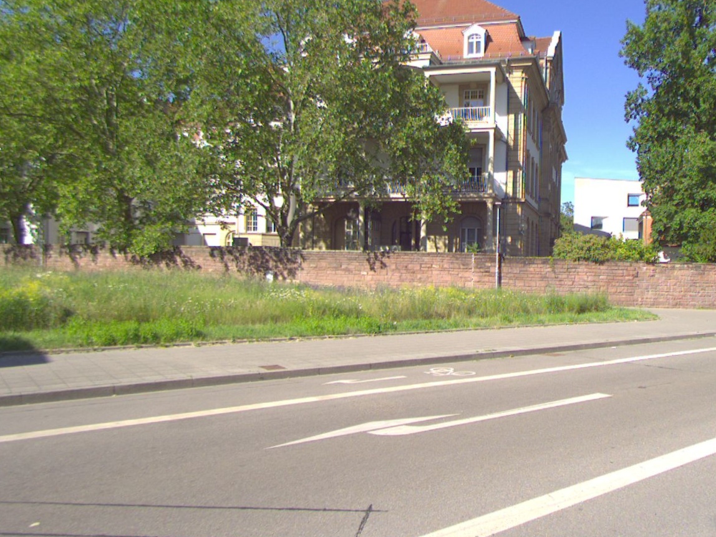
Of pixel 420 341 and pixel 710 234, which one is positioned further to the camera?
pixel 710 234

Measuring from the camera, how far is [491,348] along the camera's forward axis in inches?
483

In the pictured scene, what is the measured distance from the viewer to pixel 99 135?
40.1m

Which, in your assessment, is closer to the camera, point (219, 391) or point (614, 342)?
point (219, 391)

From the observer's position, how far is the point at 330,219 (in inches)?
1832

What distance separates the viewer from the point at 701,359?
37.9 feet

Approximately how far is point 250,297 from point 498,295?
25.5 feet

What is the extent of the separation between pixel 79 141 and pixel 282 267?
1572 cm

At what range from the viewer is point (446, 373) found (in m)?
10.1

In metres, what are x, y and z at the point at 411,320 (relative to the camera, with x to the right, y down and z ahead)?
(1.36, 1.25, 15.38)

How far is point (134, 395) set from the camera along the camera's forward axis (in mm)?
8254

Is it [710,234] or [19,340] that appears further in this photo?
[710,234]

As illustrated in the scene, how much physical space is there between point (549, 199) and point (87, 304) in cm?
4474

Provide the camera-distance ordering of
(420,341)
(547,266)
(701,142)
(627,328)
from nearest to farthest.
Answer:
(420,341) → (627,328) → (547,266) → (701,142)

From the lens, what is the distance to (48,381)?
853cm

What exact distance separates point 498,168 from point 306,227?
48.9 ft

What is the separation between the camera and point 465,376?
973cm

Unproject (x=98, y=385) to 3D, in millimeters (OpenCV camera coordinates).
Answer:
(-3272, 1448, 8357)

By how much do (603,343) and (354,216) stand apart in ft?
98.2

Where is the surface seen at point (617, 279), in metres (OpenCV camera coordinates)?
(12.67, 0.49, 28.85)

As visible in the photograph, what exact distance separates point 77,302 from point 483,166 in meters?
33.5

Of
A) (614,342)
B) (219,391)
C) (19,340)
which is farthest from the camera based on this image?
(614,342)

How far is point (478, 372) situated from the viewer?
10.2 meters
